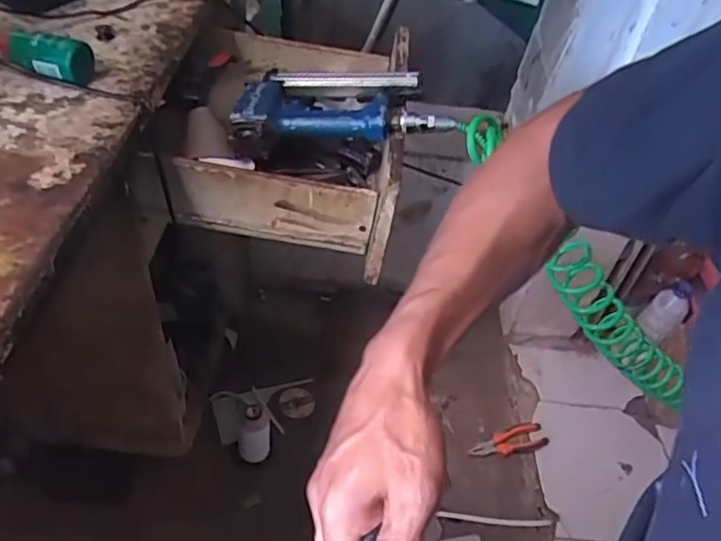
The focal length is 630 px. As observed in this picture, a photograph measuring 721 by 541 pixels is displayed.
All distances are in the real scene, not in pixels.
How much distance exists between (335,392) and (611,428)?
57.2 cm

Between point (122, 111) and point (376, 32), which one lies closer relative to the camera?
point (122, 111)

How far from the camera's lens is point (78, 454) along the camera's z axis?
3.472ft

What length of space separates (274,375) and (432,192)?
50.4 cm

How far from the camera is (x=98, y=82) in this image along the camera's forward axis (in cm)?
63.6

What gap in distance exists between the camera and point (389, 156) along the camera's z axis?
674mm

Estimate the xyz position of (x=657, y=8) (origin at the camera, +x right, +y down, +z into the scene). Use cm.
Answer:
(44.0, -38.8, 96.0)

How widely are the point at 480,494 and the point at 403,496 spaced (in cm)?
89.4

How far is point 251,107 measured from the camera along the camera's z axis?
68.9 centimetres

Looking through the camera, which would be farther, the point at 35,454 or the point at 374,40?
the point at 374,40

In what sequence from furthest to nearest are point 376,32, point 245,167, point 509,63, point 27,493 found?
point 509,63 → point 376,32 → point 27,493 → point 245,167

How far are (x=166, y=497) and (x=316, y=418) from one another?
305 mm

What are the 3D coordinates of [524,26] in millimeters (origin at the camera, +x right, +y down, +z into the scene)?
(466, -694, 1829)

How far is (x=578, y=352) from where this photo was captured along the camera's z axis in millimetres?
1439

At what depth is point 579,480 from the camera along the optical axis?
1.19 m

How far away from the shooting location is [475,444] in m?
1.21

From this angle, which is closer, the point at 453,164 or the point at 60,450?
the point at 60,450

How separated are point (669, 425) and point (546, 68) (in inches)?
29.76

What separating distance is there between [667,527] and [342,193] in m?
0.46

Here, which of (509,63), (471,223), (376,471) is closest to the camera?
(376,471)

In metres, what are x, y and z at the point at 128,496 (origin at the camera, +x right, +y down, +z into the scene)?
(-0.397, 0.387, 1.046)

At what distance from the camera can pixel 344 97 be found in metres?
0.76

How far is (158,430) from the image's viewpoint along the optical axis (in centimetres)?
100.6
